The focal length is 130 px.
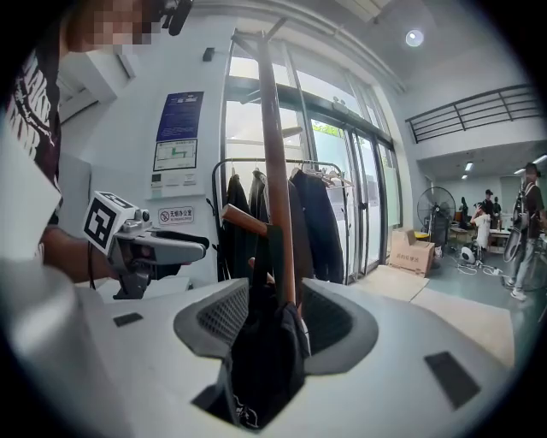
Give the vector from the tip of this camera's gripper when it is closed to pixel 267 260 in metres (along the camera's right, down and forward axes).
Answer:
(-0.002, 0.010, 0.078)

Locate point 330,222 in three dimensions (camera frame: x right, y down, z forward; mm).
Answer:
(310, 28, 666)

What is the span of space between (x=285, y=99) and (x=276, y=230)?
176.7 cm

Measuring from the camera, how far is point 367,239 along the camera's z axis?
1.683m

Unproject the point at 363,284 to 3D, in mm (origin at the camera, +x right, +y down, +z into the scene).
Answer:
(1350, 998, 1568)

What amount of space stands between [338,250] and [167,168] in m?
1.141

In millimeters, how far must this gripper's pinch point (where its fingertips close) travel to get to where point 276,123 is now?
227

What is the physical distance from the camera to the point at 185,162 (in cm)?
69.2

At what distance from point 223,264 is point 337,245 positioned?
0.675 m

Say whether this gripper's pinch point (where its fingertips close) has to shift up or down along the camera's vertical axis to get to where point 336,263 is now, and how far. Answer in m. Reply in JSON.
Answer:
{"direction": "down", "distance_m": 0.208}

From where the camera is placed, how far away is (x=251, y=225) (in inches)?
6.16

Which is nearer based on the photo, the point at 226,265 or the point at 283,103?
the point at 226,265

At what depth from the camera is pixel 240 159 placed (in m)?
0.779

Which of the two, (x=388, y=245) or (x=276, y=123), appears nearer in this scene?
(x=276, y=123)

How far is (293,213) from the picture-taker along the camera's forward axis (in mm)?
668

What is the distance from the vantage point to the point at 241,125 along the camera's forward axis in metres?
1.145

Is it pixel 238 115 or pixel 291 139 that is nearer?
pixel 238 115

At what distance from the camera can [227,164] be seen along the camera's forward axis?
0.801 meters

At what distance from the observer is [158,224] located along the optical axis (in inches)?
26.72

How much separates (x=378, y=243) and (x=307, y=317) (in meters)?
2.646

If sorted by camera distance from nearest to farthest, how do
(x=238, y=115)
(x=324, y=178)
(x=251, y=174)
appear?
(x=324, y=178), (x=251, y=174), (x=238, y=115)

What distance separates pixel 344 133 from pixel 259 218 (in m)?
1.952

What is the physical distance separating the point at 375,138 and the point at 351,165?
1154 millimetres

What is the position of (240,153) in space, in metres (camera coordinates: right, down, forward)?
(-0.314, -0.618, 1.149)

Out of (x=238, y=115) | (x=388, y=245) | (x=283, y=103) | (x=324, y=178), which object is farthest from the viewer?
(x=388, y=245)

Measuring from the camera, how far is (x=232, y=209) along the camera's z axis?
14.0 centimetres

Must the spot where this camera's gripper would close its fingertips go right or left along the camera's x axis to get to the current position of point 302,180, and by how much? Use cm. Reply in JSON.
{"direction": "right", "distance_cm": 18.9}
